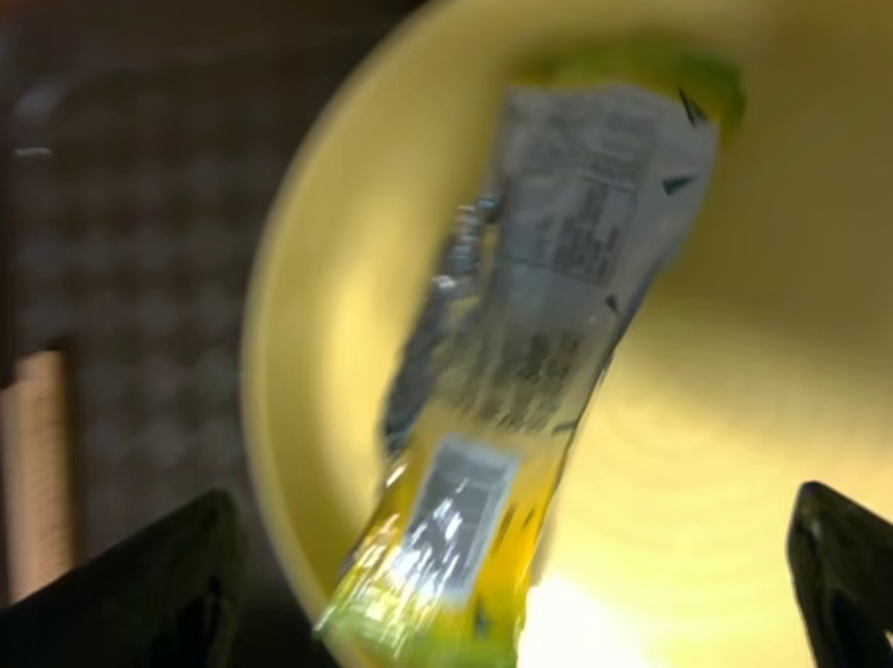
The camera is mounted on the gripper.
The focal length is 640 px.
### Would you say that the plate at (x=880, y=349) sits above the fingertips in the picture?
Yes.

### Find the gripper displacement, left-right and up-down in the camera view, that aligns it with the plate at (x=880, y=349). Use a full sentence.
You point straight at the plate after moving 8.1 centimeters right and 0.6 centimeters up.

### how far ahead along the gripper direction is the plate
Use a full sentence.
Looking down the gripper's axis, the fingertips are behind the plate by 5.0 centimeters.

